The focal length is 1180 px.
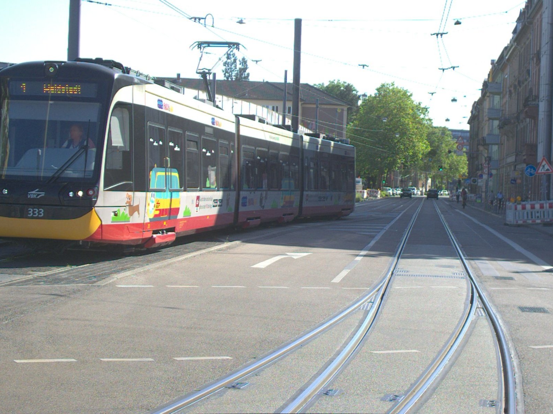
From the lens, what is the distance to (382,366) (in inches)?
425

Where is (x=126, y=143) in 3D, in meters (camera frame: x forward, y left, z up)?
(20.65, 2.61, 1.10)

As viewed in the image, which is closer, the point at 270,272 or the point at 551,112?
the point at 270,272

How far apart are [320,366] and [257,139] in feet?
76.2

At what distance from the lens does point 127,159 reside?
20825 millimetres

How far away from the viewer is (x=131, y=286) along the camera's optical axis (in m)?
17.2

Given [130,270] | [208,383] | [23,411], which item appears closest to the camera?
[23,411]

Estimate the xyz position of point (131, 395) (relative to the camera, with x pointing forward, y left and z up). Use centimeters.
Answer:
(893, 109, -141)

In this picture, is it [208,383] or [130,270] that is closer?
[208,383]

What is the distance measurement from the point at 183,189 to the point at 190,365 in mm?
13809

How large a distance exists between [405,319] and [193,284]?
430 cm

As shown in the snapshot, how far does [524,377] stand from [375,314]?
4684mm

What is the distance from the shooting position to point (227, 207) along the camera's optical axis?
29351mm

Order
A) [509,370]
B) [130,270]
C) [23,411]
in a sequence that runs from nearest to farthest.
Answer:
1. [23,411]
2. [509,370]
3. [130,270]

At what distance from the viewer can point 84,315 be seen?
533 inches

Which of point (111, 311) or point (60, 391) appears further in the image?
point (111, 311)

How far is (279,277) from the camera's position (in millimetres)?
19970

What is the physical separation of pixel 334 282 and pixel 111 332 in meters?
8.00

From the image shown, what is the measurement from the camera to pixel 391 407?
8.78m

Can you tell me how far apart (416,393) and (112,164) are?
11.5m

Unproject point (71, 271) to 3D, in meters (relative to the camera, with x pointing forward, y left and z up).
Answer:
(19.51, 3.38, -1.06)

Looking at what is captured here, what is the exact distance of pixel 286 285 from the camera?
18.7 meters

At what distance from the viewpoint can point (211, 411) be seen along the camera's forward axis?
856cm
